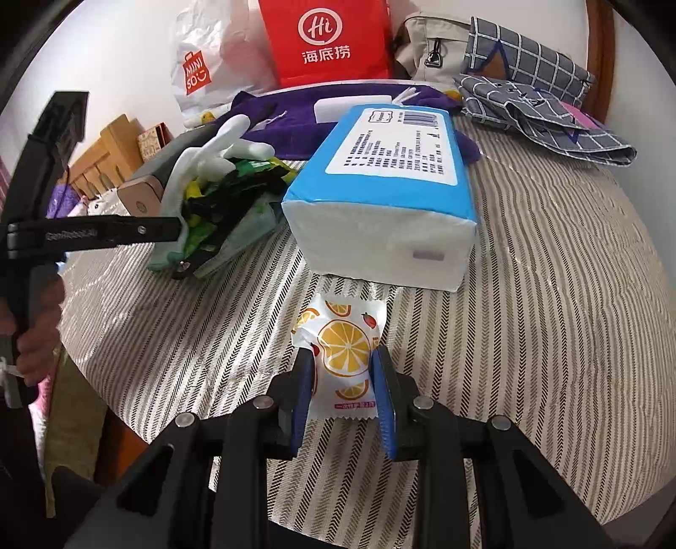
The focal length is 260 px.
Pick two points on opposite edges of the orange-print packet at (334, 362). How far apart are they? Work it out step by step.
Actual size ≈ 5.8 cm
Opposite edges: (329, 417), (342, 295)
Size in the image = √((342 − 329)² + (417 − 295)²) = 123 px
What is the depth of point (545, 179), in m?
0.20
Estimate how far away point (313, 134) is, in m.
0.23
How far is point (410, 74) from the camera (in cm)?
36.8
